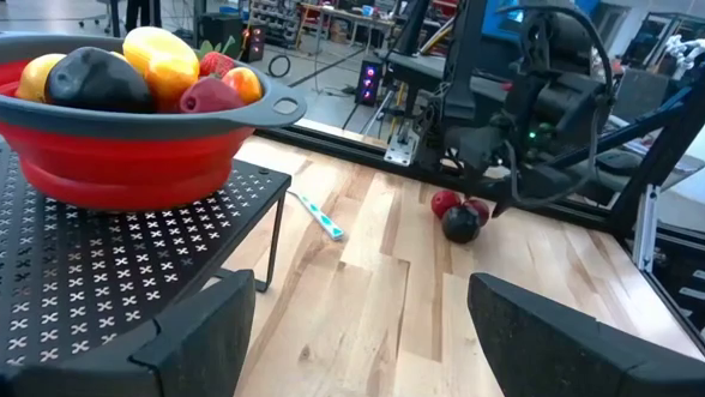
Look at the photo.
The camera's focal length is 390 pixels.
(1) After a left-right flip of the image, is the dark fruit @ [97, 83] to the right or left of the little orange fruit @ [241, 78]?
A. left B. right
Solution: B
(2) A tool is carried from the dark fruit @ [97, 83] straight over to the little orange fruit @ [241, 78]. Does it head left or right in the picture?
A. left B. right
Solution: B
